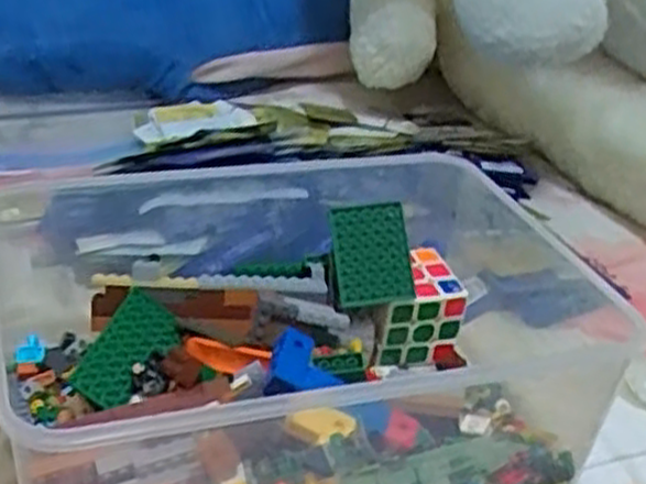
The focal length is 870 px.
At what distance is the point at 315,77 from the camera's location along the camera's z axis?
1.00m

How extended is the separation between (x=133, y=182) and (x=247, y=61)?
1.120ft

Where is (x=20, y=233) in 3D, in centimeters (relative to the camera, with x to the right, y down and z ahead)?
(-23.9, -0.7, 68.0)

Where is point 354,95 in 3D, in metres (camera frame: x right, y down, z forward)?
(0.036, -0.168, 0.994)

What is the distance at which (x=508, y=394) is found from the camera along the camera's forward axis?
0.55m

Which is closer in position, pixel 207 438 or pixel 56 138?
pixel 207 438

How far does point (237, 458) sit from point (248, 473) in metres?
0.01

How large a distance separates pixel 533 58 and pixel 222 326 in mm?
346

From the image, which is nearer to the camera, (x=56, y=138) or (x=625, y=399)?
(x=625, y=399)

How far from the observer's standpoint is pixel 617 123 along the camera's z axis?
761 millimetres

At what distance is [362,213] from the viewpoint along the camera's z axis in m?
0.55

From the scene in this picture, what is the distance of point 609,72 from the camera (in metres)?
0.80

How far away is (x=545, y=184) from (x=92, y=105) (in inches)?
18.25

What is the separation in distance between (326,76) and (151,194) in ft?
1.44

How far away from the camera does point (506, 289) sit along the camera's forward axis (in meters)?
0.60

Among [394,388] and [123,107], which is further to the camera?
[123,107]

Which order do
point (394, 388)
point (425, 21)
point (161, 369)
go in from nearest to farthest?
point (394, 388) → point (161, 369) → point (425, 21)

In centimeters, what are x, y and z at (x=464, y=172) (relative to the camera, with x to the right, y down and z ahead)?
(9.3, -4.6, 56.9)

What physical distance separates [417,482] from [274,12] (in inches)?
27.15

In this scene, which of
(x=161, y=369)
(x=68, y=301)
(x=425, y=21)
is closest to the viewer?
(x=161, y=369)

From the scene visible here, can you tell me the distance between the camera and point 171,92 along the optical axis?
0.92 metres

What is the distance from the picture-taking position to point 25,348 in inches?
20.74

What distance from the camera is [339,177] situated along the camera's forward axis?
599mm
